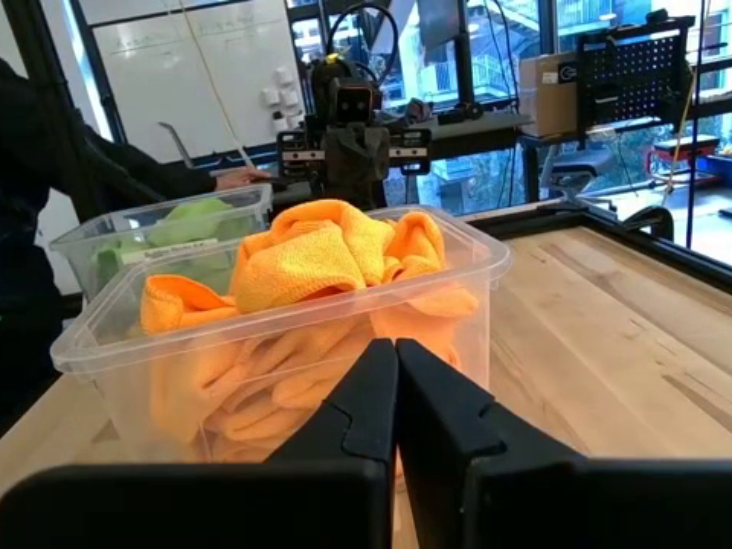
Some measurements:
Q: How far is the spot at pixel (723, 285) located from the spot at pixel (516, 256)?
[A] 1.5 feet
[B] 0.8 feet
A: B
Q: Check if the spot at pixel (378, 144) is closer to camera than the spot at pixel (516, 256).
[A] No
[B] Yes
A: B
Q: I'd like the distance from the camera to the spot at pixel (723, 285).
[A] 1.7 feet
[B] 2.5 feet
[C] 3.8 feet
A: A
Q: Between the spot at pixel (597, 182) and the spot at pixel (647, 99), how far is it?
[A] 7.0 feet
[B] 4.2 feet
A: B
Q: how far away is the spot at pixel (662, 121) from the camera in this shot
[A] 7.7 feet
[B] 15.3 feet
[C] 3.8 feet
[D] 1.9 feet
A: A
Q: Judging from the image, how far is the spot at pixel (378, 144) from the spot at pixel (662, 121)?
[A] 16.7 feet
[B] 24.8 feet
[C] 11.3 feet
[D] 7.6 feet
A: D
